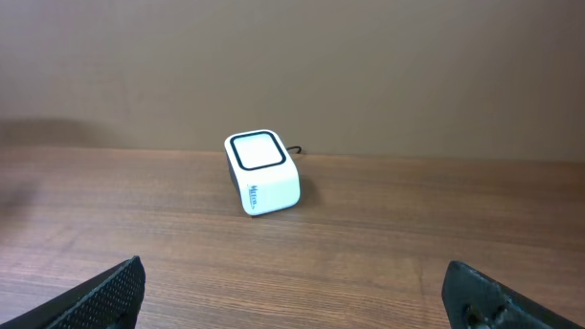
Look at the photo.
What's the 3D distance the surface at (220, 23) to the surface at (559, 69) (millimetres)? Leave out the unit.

575

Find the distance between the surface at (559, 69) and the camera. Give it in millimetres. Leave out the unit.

495

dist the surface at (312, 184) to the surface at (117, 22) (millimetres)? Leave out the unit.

486

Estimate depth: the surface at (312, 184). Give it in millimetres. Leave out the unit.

532

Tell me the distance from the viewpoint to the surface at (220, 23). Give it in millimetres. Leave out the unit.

557

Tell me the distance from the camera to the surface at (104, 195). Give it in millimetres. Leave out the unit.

527

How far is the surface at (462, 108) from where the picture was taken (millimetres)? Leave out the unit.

550

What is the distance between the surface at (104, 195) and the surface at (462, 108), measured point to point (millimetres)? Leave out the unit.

644

